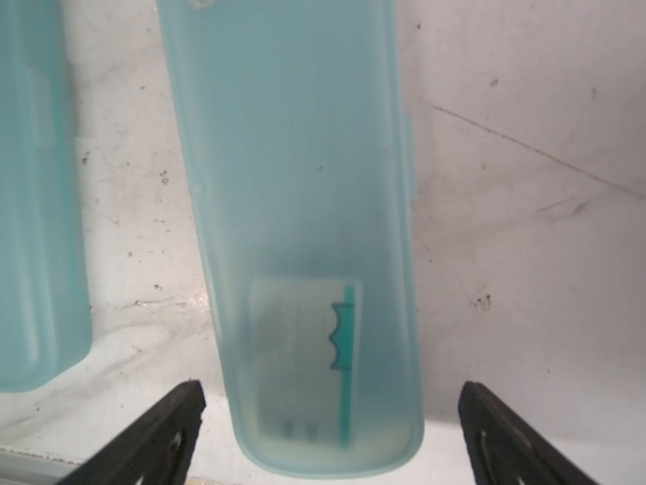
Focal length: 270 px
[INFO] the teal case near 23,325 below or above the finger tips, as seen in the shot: above
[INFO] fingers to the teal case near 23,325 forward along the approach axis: 2.1 centimeters
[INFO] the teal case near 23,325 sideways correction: left by 12.7 centimeters
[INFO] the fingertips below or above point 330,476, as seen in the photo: above
